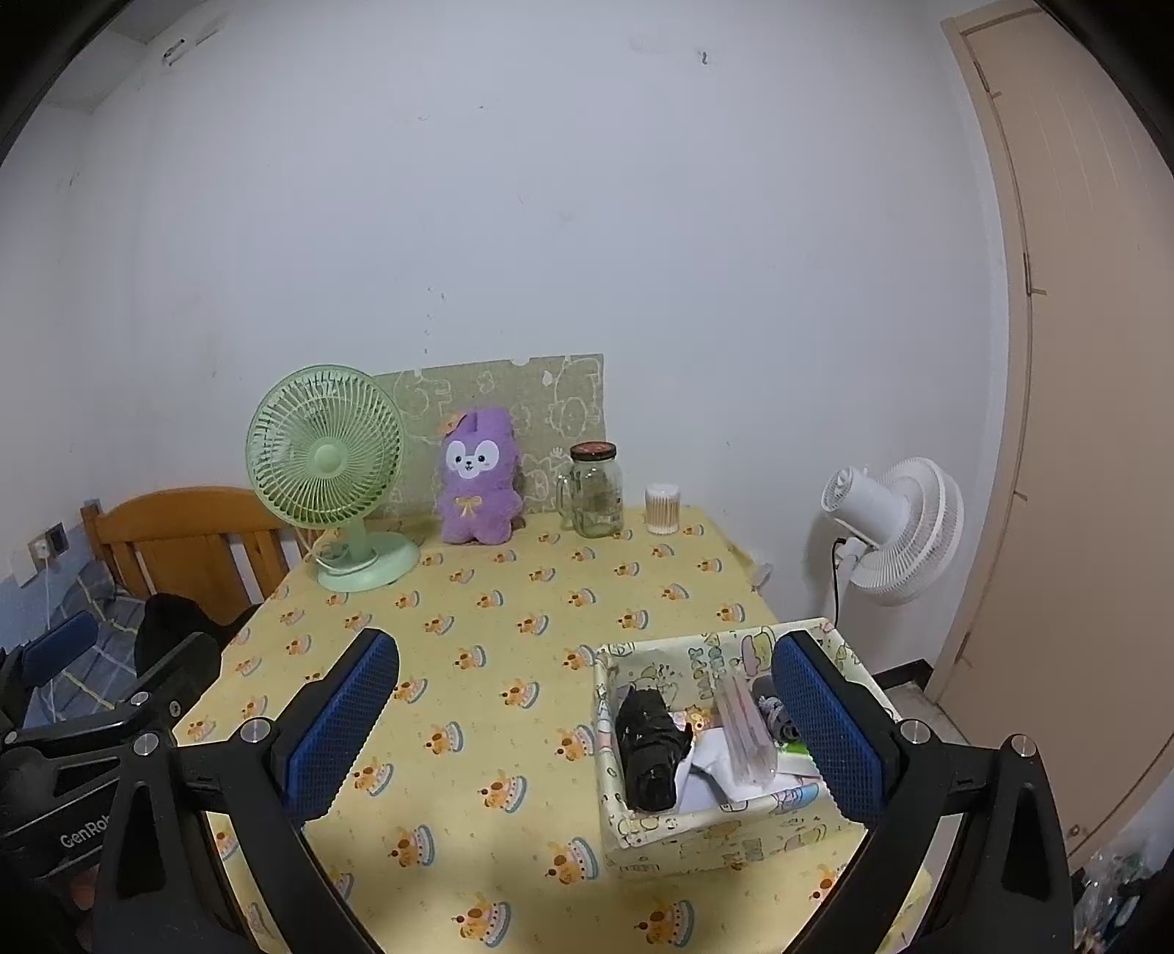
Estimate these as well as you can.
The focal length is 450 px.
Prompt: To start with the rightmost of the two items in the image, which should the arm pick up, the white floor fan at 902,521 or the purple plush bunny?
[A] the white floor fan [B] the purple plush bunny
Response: [A] the white floor fan

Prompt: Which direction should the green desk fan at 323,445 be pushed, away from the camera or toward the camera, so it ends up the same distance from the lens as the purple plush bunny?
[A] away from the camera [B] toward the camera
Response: [A] away from the camera

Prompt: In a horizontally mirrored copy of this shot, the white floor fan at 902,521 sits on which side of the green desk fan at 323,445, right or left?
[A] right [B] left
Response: [B] left

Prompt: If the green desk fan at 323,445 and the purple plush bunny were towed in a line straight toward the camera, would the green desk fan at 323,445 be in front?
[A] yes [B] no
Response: [A] yes

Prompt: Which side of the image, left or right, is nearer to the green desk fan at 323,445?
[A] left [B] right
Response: [A] left

